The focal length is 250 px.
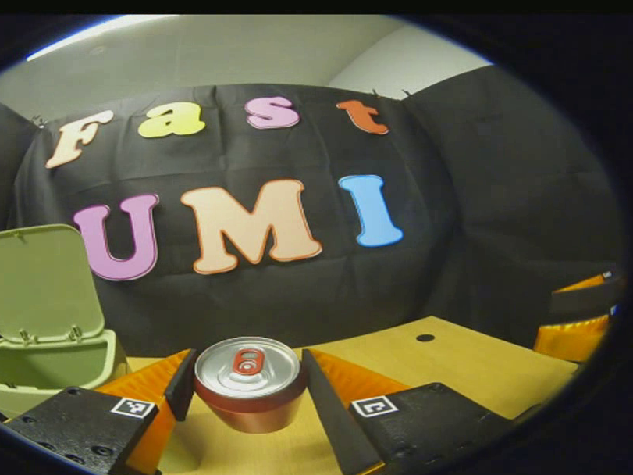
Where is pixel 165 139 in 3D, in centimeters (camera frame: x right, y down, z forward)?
(-43.5, -36.0, 59.8)

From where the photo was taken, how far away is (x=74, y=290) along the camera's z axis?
0.582ft

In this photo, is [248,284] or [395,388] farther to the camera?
[248,284]

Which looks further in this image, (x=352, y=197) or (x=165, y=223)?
(x=352, y=197)

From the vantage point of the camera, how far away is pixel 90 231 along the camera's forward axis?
482 mm

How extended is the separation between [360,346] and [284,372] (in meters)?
0.630

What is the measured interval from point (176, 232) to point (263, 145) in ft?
1.260

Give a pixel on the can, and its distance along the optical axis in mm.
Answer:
(250, 383), 100 mm

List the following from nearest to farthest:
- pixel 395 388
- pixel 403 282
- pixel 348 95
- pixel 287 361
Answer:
1. pixel 395 388
2. pixel 287 361
3. pixel 403 282
4. pixel 348 95

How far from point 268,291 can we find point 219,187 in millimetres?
344

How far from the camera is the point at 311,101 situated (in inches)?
30.06

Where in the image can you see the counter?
(456, 363)

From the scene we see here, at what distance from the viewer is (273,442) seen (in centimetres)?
26.6

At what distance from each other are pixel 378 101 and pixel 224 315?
40.58 inches

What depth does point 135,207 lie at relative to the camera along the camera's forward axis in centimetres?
52.3

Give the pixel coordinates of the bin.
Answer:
[44,367]

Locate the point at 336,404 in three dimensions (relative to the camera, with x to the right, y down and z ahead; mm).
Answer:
(14, 77, 81)

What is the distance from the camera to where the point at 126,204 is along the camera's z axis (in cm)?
51.7

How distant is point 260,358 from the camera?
11.9cm

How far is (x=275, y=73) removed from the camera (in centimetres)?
163.4
